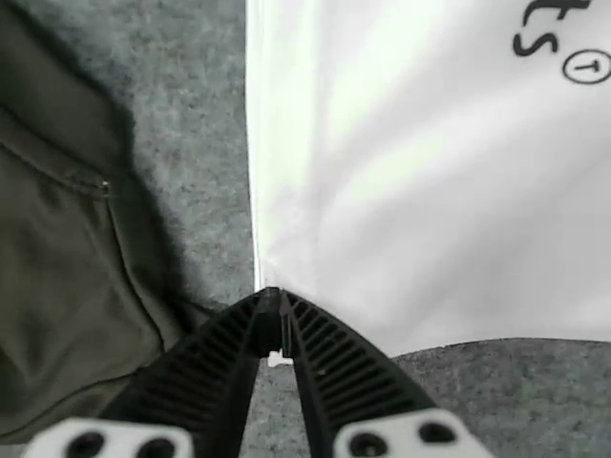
**Compared with the spot at pixel (590, 379), is the spot at pixel (433, 129) closer to the camera? Yes or no?**
Yes.

**Which one's further back, the spot at pixel (260, 36) or the spot at pixel (483, 322)? Reply in plain English.**
The spot at pixel (483, 322), by depth.

**distance from camera to the dark green shirt at (68, 286)? In centimeters, please. Reply in plain English.**
Looks like 12.8 centimeters.

**Which is closest to the camera between the spot at pixel (356, 119) and the spot at pixel (226, 293)? Reply in plain English.**
The spot at pixel (356, 119) is nearer.

**Let me know the depth of the spot at pixel (49, 114). In centimeters, please. Reply in plain English.**
Approximately 11.3 centimeters.

**What's the as-the-crow-flies distance from the dark green shirt at (68, 286) to the spot at pixel (356, 119)? In centimeters, please. Reply in plain English.**
Straight line: 9.7 centimeters.

**distance from the spot at pixel (49, 114) to the spot at pixel (590, 379)? In centimeters, please. Reply in plain English.**
My estimate is 19.2 centimeters.

